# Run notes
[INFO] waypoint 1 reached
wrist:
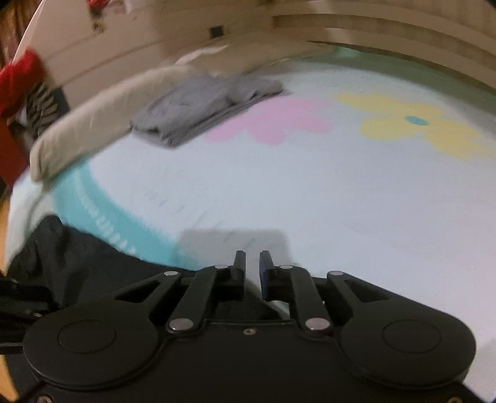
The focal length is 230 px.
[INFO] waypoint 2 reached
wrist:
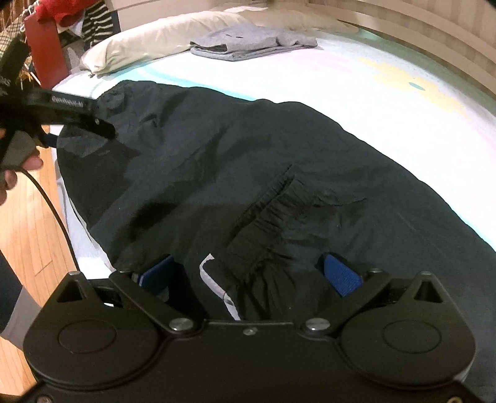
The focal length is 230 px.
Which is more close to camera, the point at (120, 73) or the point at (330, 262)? point at (330, 262)
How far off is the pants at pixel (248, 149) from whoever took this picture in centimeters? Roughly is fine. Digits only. 21
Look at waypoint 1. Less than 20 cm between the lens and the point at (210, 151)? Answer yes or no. no
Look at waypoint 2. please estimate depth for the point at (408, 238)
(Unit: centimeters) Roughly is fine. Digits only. 15
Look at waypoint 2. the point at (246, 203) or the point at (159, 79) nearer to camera point at (246, 203)
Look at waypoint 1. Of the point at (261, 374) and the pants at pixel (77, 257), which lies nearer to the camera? point at (261, 374)
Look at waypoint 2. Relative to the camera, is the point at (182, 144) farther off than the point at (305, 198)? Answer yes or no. yes
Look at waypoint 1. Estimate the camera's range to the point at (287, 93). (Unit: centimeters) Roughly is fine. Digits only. 48
